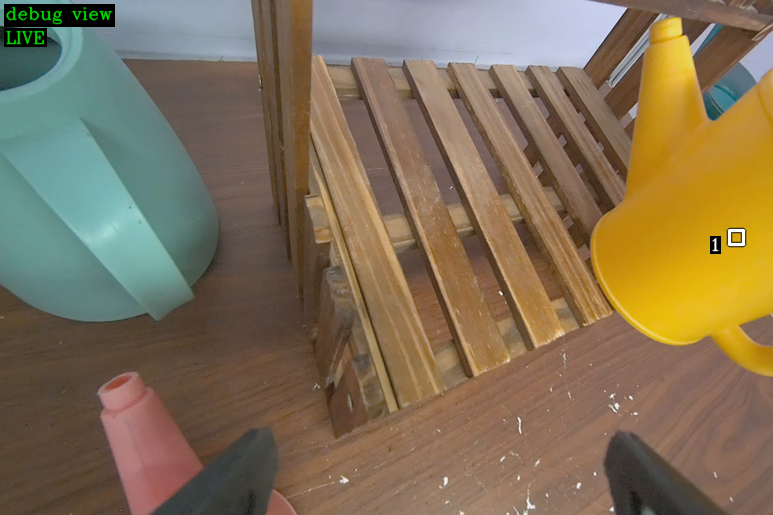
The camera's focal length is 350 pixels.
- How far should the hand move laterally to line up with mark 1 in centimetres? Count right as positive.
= 13.4
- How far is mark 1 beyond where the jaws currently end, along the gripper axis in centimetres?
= 7.7
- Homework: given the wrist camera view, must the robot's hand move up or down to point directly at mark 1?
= up
